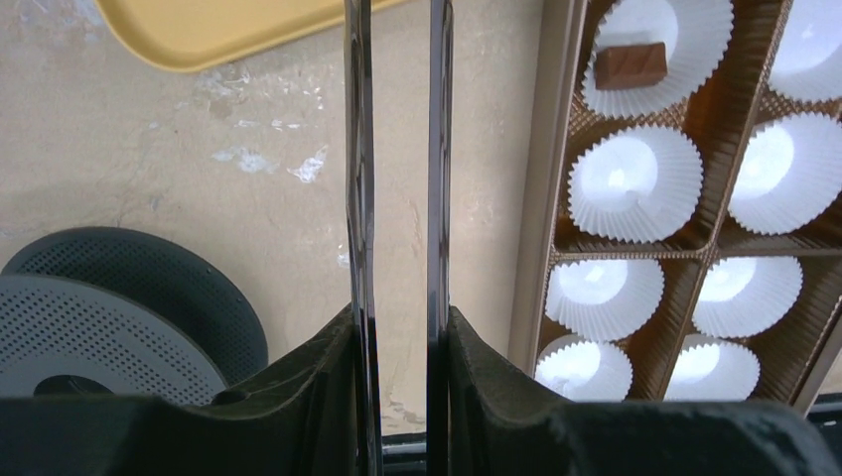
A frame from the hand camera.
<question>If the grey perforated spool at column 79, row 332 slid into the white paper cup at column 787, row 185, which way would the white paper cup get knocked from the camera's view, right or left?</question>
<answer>right</answer>
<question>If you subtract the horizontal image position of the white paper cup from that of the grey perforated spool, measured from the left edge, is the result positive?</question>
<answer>no</answer>
